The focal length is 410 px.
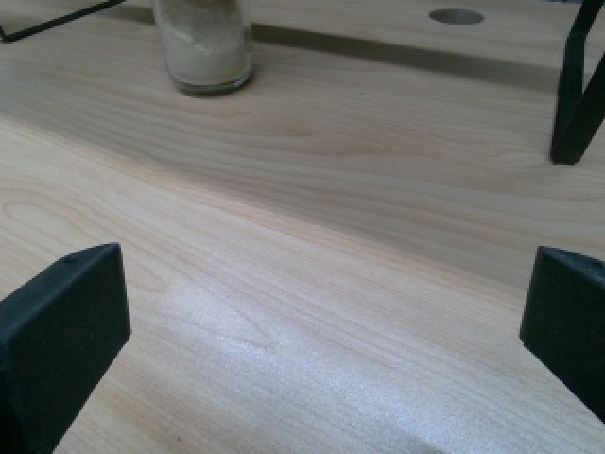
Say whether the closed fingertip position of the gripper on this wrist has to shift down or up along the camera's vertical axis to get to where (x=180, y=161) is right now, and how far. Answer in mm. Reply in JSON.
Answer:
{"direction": "up", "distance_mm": 49}

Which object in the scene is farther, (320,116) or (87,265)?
(320,116)

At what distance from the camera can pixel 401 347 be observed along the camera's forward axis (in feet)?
0.56

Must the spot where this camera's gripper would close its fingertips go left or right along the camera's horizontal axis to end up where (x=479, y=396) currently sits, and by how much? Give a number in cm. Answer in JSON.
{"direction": "right", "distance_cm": 6.2}

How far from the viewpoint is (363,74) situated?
36.7 cm

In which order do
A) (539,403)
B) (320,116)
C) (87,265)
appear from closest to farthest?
(87,265) < (539,403) < (320,116)

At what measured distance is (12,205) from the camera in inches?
9.13

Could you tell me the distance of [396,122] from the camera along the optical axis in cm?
30.7

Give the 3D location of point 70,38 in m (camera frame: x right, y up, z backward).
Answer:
(-0.249, 0.202, -0.429)

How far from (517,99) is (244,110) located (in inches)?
8.64

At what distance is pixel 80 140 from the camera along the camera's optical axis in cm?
28.3

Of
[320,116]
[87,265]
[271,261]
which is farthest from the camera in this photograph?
[320,116]

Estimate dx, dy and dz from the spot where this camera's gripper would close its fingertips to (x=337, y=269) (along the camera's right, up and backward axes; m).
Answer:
(0.012, -0.014, -0.090)

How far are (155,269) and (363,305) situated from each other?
102mm

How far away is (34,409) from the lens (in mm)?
59

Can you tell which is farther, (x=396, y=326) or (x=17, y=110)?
(x=17, y=110)

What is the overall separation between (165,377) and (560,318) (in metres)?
0.14

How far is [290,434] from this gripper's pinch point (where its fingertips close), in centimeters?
7.6

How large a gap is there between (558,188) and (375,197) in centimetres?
11.2

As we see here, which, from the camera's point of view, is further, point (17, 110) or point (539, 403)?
point (17, 110)

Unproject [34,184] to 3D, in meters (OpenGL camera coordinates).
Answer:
(-0.166, 0.026, -0.247)

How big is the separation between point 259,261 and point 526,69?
12.95 inches

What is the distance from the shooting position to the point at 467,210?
23.5cm

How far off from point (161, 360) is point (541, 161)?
258mm

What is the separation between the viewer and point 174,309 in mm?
183

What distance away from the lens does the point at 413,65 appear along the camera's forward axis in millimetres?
384

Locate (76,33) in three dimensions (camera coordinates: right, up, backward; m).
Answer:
(-0.250, 0.215, -0.442)
